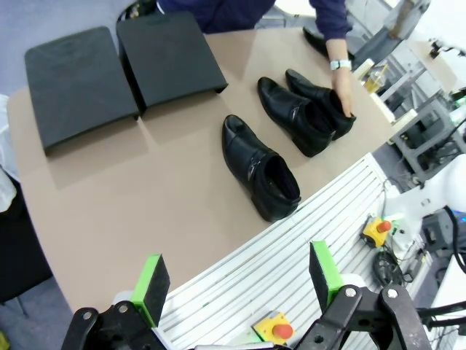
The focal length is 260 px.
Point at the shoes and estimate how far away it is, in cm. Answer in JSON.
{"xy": [262, 169], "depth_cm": 52.2}
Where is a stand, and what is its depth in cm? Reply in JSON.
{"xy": [170, 57], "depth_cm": 56.2}
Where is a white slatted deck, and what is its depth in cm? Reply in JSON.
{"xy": [291, 256], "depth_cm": 71.8}
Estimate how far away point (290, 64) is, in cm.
84.8
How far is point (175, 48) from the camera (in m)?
0.57
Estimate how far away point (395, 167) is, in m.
2.29
